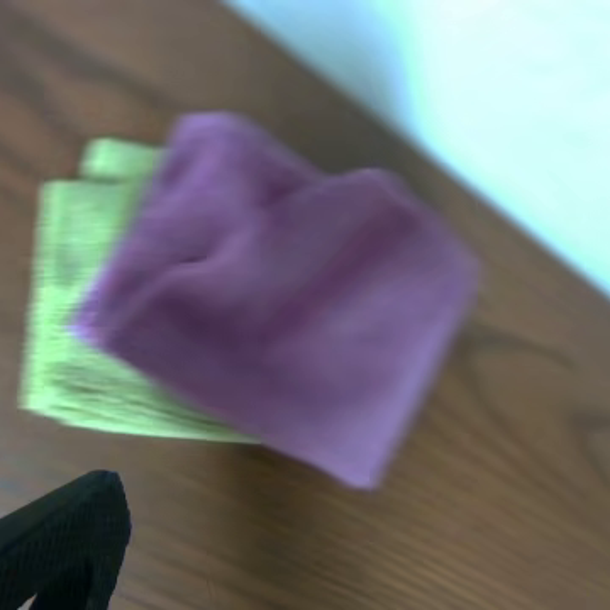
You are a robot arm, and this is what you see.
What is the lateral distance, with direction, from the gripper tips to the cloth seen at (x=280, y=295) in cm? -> 3.6 left
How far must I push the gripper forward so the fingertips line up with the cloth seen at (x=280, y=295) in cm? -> 12.2
